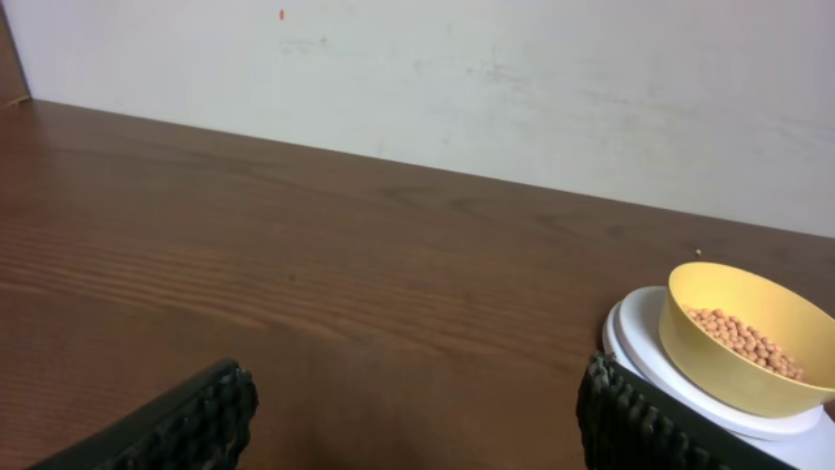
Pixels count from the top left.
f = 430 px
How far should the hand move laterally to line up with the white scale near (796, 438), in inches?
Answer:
Approximately 9.7 in to the right.
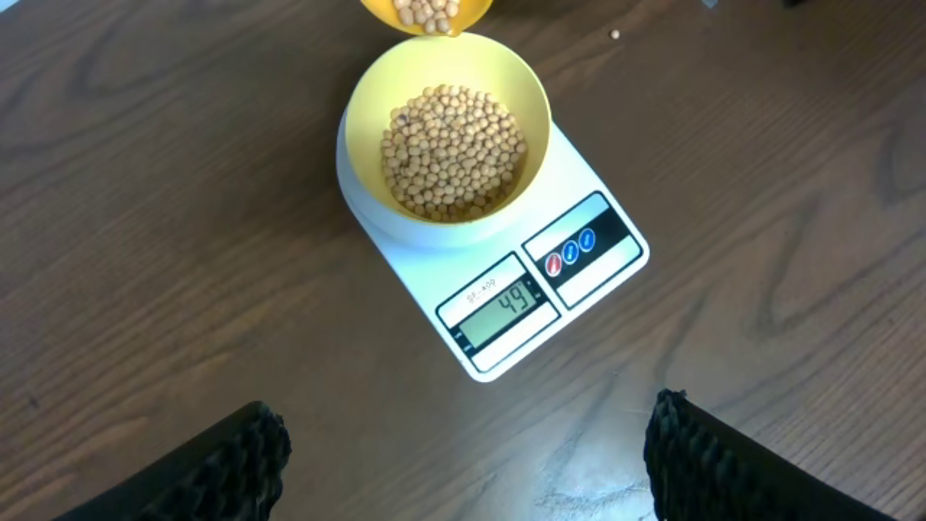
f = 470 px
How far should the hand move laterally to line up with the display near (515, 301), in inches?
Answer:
Approximately 1.3 in to the right.
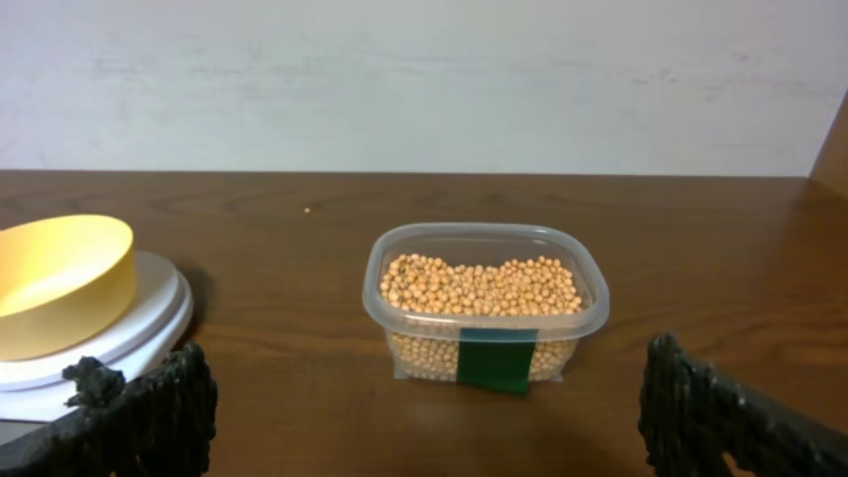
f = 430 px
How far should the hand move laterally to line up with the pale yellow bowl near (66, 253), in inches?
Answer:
Approximately 10.7 in to the left.
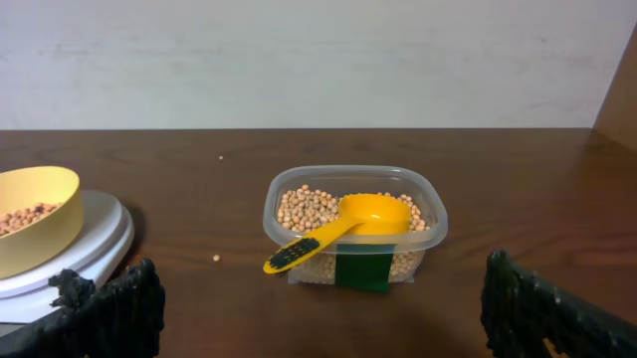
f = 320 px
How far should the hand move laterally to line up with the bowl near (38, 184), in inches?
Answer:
Approximately 11.0 in to the left.
